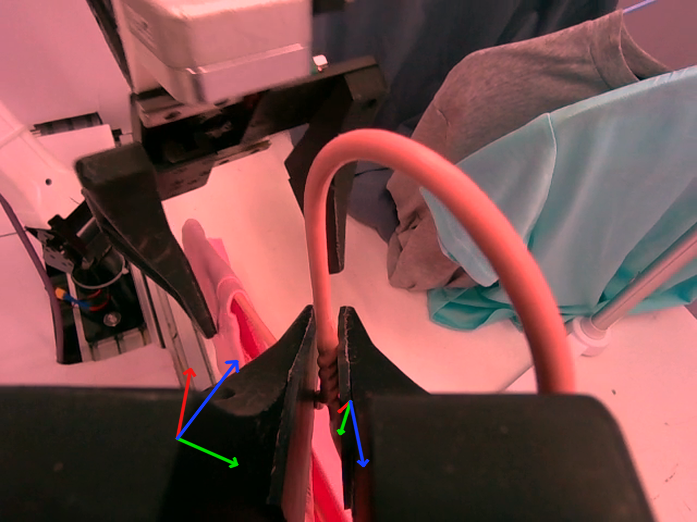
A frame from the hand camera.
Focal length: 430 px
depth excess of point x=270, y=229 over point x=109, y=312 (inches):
4.4
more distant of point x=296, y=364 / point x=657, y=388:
point x=657, y=388
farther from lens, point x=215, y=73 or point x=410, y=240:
point x=410, y=240
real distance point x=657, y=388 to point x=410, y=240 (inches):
15.9
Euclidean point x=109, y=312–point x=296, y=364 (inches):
21.2
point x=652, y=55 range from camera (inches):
23.5
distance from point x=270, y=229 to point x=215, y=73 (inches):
21.6
